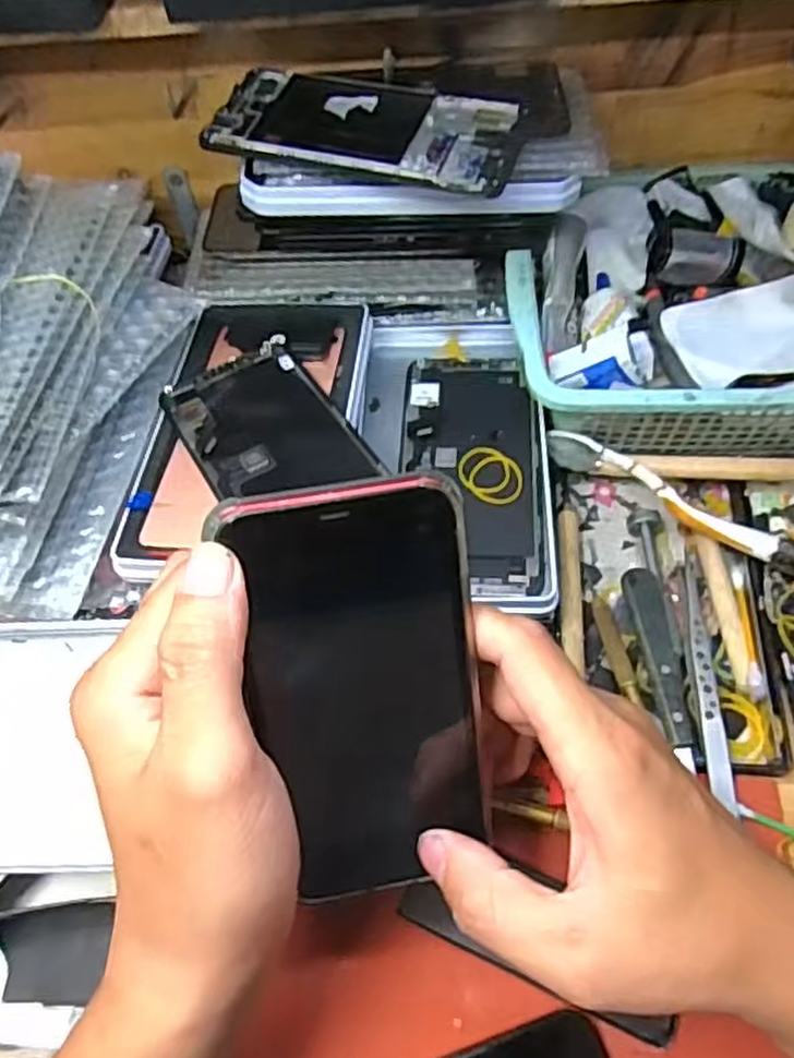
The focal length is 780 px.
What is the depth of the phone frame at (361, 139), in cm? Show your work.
Edge pixels: (218, 110), (519, 154)
Physical span ≈ 15.3 cm
Span in the image = √((519 − 218)² + (154 − 110)²) = 304 px
Distance from the camera = focal length × physical span ÷ span in the image = 780 × 15.3 ÷ 304 = 39.3 cm
